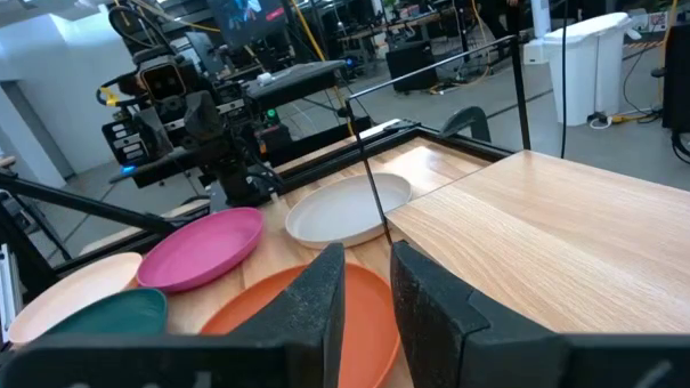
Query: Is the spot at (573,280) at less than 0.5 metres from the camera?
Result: yep
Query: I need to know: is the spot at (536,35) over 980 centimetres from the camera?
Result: nope
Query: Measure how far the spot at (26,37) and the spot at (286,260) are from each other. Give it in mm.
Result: Straight line: 5276 millimetres.
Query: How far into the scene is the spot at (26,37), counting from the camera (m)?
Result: Somewhere near 3.996 metres.
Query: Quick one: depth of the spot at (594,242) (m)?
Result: It's 0.287 metres away.
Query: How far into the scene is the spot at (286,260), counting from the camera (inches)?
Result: Roughly 18.9 inches.
